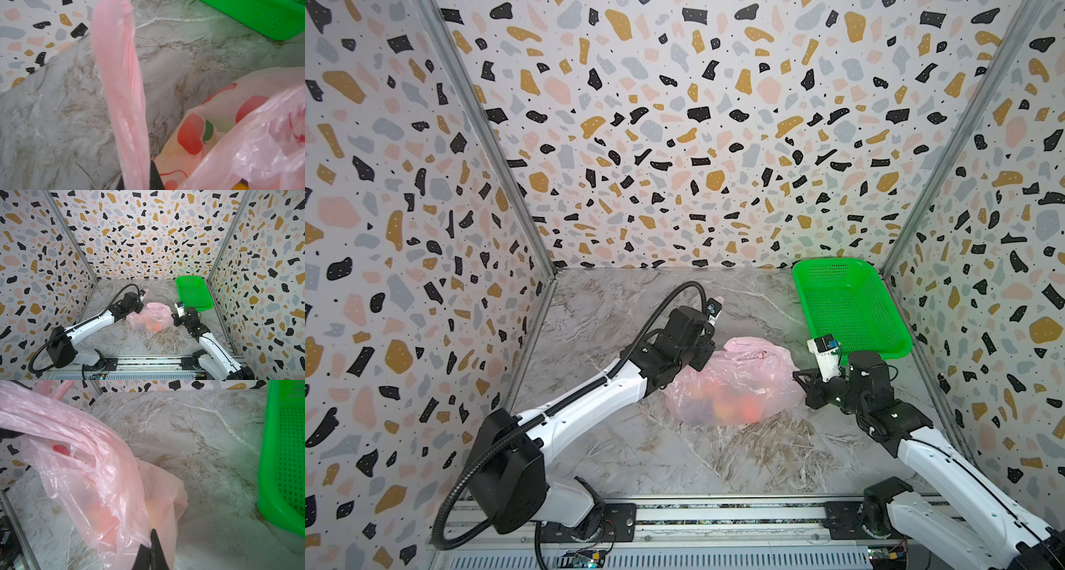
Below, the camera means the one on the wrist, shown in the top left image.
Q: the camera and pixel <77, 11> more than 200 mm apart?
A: yes
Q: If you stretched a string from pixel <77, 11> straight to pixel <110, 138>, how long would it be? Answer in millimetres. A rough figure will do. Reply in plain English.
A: About 366 mm apart.
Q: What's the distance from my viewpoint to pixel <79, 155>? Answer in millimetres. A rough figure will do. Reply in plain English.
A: Estimated at 289 mm.
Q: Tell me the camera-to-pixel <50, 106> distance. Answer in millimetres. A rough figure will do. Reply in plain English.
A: Roughly 345 mm.
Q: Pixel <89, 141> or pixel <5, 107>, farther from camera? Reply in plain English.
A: My answer is pixel <5, 107>.
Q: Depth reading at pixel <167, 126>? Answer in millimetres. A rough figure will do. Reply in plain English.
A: Around 285 mm.
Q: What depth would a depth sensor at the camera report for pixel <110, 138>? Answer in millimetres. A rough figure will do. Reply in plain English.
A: Estimated at 293 mm.
